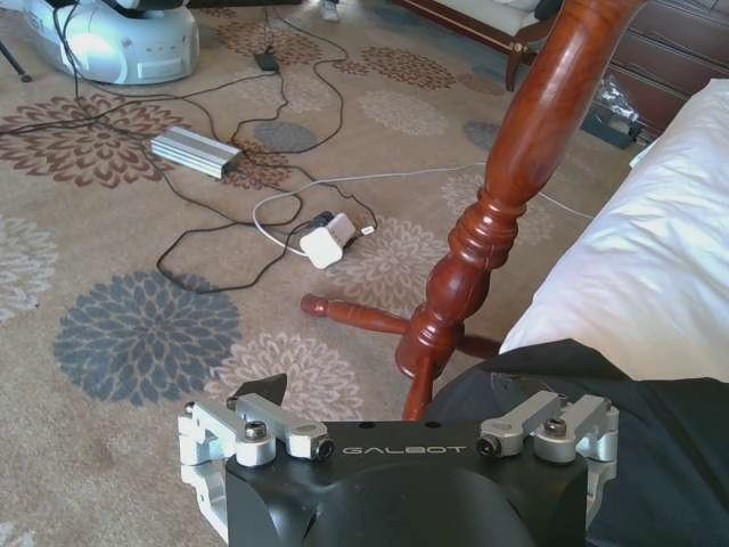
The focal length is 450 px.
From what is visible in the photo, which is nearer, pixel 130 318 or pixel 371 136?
pixel 130 318

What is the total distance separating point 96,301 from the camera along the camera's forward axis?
3.333ft

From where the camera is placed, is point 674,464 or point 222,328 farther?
point 222,328

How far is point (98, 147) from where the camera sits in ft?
4.623

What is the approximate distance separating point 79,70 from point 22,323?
3.761ft

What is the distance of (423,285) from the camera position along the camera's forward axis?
130.4cm

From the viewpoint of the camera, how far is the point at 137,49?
164.2 cm

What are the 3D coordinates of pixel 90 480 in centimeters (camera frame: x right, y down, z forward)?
(-47.3, 34.4, 76.2)

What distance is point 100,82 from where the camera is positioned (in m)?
1.684

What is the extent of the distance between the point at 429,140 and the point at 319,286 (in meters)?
1.110

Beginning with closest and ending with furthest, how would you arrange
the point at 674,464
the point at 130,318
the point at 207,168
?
the point at 674,464 → the point at 130,318 → the point at 207,168

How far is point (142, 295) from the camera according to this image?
3.460 feet

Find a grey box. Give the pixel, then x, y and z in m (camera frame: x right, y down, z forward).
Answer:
(199, 153), at (-0.534, -0.405, 1.433)

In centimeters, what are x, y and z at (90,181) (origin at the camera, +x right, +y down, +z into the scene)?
(-80.1, -28.4, 129.1)

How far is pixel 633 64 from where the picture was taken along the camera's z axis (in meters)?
2.585

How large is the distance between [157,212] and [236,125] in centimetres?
59.1

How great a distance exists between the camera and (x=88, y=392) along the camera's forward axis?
866 millimetres

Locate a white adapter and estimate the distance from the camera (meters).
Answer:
(325, 242), 1.194 meters

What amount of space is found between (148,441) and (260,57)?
1955 mm
